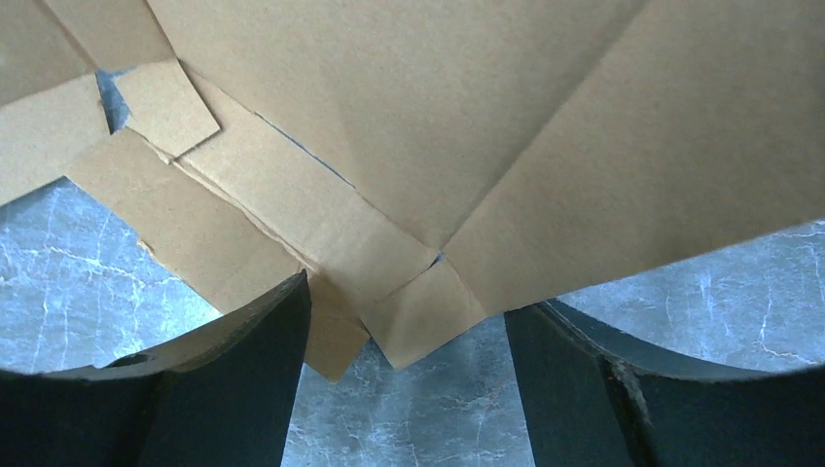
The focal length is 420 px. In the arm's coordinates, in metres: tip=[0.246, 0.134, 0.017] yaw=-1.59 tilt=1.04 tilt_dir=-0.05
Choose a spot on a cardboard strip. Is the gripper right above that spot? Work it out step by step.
Cardboard strip: pixel (53, 124)
Going straight down, the gripper lands at: (405, 282)
Error right in the picture ≈ -0.136 m
Error up in the picture ≈ 0.060 m
Picture right, in the arm's axes = (cos(yaw), sin(yaw)) = (cos(-1.59), sin(-1.59)) = (-0.019, -1.000)
Picture up, in the arm's axes = (-sin(yaw), cos(yaw)) = (1.000, -0.019)
Move = error right × picture right + error up × picture up = -0.136 × (-0.019, -1.000) + 0.060 × (1.000, -0.019) = (0.063, 0.135) m
Goal = tip + move = (0.246, 0.134) + (0.063, 0.135) = (0.309, 0.269) m
Distance to move = √(0.063² + 0.135²) = 0.149 m
Lined up (within 0.02 m)? 0.149 ≥ 0.02, so no
